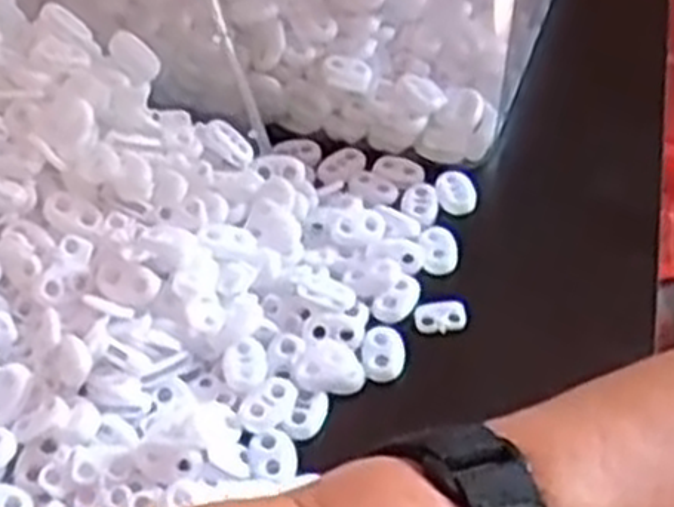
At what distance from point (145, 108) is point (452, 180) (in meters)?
0.128

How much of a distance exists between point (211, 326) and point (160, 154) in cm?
7.5

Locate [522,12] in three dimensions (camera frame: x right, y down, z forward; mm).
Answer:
(85, -111, 513)

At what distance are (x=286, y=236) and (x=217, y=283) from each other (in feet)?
0.116

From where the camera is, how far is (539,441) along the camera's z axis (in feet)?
0.981

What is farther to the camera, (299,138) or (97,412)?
(299,138)

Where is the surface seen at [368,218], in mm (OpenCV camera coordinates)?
(12, -14, 444)

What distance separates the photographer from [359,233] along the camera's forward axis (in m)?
0.442

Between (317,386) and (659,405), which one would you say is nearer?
(659,405)

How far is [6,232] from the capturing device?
0.408m

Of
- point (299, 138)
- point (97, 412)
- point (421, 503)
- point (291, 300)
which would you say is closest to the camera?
point (421, 503)

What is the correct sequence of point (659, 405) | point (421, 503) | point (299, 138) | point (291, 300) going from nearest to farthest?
point (421, 503)
point (659, 405)
point (291, 300)
point (299, 138)

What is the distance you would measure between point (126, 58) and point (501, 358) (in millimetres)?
187

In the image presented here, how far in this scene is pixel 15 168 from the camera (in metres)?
0.414

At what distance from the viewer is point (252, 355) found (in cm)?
40.8

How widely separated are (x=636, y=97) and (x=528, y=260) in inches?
4.40

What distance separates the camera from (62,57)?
0.432 meters

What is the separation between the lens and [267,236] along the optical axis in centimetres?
43.0

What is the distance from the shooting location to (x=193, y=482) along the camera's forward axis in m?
0.373

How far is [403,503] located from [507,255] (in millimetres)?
193

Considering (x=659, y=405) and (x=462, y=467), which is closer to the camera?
(x=462, y=467)

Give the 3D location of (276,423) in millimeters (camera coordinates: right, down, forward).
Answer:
(-21, 58, 392)

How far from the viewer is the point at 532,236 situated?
45.7cm
